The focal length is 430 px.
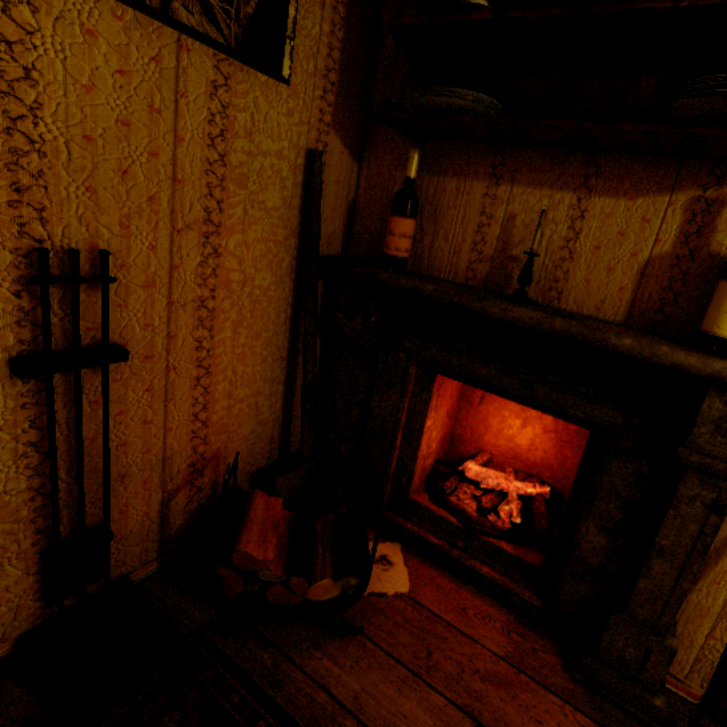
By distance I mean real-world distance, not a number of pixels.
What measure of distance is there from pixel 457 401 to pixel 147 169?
1761mm

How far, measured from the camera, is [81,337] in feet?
3.96

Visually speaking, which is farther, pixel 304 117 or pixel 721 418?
pixel 304 117

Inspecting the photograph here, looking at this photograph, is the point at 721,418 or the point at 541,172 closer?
the point at 721,418

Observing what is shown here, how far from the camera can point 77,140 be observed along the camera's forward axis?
104 centimetres

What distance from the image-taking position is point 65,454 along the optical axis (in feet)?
4.21

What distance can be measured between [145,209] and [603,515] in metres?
1.80

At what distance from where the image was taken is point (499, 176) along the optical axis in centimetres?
155

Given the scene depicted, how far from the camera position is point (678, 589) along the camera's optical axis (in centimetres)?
134

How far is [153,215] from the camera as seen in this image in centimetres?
124

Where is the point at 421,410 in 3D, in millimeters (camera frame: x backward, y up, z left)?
(-1973, -215, -273)

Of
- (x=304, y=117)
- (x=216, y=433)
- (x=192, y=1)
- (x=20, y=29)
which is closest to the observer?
(x=20, y=29)

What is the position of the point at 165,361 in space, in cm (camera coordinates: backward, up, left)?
(-144, 1, 64)

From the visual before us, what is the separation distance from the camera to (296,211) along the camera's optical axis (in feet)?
5.48

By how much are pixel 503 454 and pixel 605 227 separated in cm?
130

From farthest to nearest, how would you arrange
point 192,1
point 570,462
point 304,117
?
point 570,462
point 304,117
point 192,1

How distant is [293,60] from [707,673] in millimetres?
2555

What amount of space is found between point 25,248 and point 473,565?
1.90 m

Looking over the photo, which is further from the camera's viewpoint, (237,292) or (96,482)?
(237,292)

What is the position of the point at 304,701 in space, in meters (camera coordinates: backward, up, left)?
(-1.35, -1.02, 0.18)

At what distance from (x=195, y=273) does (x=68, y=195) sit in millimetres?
403

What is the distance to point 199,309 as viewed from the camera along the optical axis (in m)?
1.47

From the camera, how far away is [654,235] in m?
1.31
